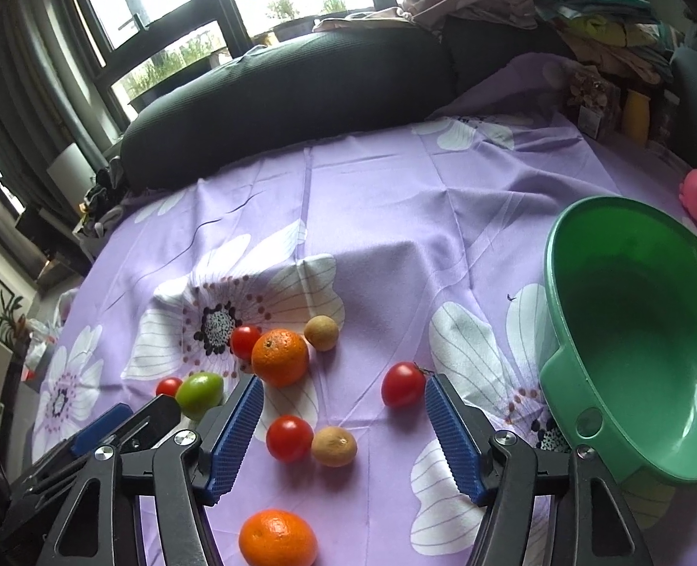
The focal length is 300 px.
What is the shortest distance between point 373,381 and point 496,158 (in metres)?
0.30

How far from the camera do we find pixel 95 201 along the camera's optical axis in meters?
0.51

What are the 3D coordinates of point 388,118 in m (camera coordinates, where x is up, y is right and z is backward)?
(0.295, 0.072, -0.479)

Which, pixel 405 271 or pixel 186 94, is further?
pixel 186 94

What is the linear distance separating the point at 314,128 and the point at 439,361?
0.47 meters

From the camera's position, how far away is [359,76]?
0.44 metres

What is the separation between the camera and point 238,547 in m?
0.13

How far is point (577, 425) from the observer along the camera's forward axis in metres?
0.09

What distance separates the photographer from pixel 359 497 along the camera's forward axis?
0.487 ft

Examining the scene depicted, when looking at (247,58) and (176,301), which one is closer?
(176,301)

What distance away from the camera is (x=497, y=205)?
0.873ft

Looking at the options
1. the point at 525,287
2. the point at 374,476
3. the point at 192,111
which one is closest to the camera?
the point at 374,476

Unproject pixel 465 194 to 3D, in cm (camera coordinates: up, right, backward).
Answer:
(9.1, 11.7, -27.9)

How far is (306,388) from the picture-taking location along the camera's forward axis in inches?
8.24

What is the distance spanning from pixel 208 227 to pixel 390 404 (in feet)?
1.03

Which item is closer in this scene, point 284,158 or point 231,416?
point 231,416

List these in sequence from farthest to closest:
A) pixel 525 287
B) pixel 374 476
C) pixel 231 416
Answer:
pixel 525 287, pixel 374 476, pixel 231 416

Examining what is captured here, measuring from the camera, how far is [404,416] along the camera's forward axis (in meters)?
0.18

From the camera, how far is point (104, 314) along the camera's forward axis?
1.083ft

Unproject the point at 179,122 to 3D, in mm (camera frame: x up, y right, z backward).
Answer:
(341, -347, -489)

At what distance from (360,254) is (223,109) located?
46.4cm

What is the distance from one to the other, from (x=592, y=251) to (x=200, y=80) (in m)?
0.73

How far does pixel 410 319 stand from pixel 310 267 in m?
0.09
